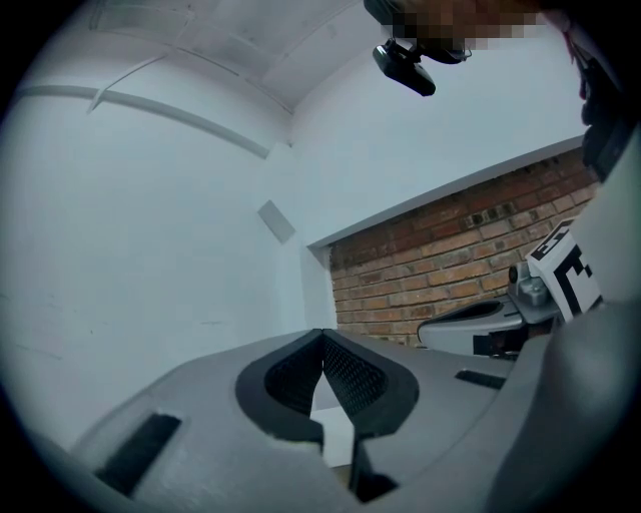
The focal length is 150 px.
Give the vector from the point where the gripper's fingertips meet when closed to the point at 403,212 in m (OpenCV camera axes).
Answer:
(0.332, -0.225, 0.454)

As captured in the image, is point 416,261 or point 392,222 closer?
point 416,261

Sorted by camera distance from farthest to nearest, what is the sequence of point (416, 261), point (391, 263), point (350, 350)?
point (391, 263)
point (416, 261)
point (350, 350)

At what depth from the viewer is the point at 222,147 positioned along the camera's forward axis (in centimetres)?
72.3

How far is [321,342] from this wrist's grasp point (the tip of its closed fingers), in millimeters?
18

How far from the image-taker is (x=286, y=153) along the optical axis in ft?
3.090

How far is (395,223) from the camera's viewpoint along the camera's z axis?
2.110 feet

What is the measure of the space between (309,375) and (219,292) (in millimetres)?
633

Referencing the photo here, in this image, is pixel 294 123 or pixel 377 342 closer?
pixel 377 342

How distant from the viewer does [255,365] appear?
5.5 cm

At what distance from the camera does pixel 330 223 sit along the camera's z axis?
0.703 m

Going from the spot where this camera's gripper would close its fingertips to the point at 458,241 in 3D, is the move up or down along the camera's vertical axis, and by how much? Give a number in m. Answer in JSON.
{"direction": "up", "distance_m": 0.101}

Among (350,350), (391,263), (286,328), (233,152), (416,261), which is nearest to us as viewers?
(350,350)

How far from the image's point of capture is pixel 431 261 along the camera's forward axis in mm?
516

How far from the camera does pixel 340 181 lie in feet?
2.289

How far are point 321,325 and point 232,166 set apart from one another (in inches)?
40.26

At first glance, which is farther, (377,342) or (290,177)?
(290,177)

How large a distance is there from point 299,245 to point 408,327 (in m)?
0.623

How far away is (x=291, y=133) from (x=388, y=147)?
3.629 ft

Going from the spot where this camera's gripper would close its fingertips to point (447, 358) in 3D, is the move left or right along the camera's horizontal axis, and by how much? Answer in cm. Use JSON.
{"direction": "right", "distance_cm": 5.3}

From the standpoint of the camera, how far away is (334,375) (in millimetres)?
82

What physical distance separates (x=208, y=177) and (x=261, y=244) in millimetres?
462

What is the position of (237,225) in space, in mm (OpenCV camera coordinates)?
(-415, -145, 698)

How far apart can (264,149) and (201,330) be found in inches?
44.55

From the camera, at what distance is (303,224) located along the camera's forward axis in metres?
0.826

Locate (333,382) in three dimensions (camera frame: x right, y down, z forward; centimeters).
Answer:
(0.8, 8.5, 8.2)

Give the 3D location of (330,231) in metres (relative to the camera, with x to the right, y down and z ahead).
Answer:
(0.045, -0.106, 0.697)
